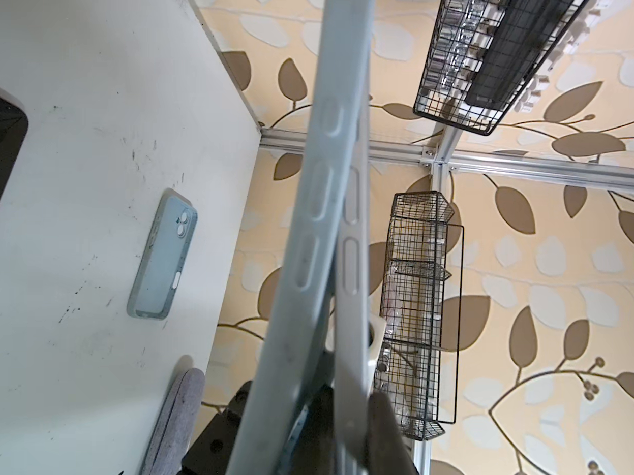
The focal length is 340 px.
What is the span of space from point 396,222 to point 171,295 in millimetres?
434

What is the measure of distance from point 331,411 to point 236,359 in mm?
686

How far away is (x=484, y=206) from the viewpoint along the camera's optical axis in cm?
71.5

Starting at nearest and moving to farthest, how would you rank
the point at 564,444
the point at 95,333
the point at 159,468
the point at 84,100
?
the point at 84,100, the point at 95,333, the point at 159,468, the point at 564,444

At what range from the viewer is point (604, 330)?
622mm

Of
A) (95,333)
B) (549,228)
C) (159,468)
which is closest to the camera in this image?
(95,333)

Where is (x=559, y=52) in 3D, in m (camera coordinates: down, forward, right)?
(-0.139, 0.246, 0.194)

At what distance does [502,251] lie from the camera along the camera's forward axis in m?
0.687

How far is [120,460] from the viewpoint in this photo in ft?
1.504

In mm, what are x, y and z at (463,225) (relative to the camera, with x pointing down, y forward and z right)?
(-25, 712, 323)

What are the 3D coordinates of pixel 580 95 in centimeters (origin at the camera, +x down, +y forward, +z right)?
(-21.8, 50.4, 43.4)

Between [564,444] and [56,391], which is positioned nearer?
[56,391]

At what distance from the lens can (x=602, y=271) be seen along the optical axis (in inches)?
25.52

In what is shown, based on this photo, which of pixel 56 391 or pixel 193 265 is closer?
pixel 56 391

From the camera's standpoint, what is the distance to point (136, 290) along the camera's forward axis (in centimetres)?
43.7

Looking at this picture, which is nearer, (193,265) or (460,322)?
(193,265)

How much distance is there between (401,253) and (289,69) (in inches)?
15.39

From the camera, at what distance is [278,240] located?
2.533 feet

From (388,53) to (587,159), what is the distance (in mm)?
503

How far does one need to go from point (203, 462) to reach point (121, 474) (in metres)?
0.374

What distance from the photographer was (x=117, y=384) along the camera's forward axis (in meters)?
0.434

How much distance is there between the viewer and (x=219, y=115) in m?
0.578

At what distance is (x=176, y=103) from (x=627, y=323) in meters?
0.878
